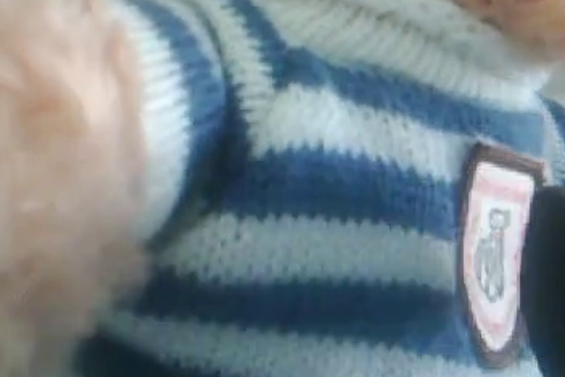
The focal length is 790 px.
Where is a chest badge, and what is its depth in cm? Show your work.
Pixel: (498, 245)
Edge pixels: (480, 353), (508, 149)
Apparent size = √((508 - 480)² + (353 - 149)²) = 206 px
True size ≈ 3.4 cm
Depth = focal length · true size / apparent size = 790 · 3.4 / 206 = 13.0 cm
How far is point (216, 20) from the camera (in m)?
0.115
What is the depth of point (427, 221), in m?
0.121
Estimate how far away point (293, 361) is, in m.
0.111
